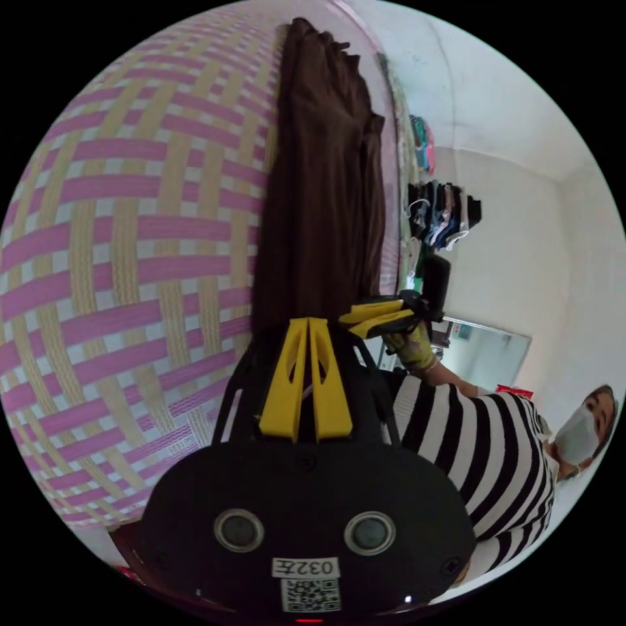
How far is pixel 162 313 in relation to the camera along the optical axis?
4.00 inches

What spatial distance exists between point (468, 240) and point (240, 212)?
2.56 meters

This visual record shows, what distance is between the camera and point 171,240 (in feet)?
0.31

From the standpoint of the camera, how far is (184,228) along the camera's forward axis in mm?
100

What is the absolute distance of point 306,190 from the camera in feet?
0.54

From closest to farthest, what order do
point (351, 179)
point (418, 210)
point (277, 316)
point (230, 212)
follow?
1. point (230, 212)
2. point (277, 316)
3. point (351, 179)
4. point (418, 210)

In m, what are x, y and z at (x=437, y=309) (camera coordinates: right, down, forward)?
(0.204, -0.017, 0.268)

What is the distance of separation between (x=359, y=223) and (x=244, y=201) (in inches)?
10.16

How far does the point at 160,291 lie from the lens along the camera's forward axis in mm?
97

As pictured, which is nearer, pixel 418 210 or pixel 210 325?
pixel 210 325

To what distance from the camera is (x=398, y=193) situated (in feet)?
2.59

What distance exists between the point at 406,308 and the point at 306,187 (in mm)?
223

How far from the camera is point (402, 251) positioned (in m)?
0.88

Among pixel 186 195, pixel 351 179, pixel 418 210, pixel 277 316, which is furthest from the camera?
pixel 418 210

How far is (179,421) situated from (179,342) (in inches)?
2.93

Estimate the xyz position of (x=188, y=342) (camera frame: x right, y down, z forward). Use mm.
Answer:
(-100, 17, 123)

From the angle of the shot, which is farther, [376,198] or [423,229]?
[423,229]

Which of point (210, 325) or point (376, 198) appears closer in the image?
point (210, 325)

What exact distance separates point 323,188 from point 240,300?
0.16 metres

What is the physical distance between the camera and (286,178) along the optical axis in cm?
15.3

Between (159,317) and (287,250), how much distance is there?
5.20 inches

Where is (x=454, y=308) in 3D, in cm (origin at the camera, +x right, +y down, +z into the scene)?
(174.9, -14.5, 192.4)

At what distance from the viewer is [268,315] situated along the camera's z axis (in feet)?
0.59
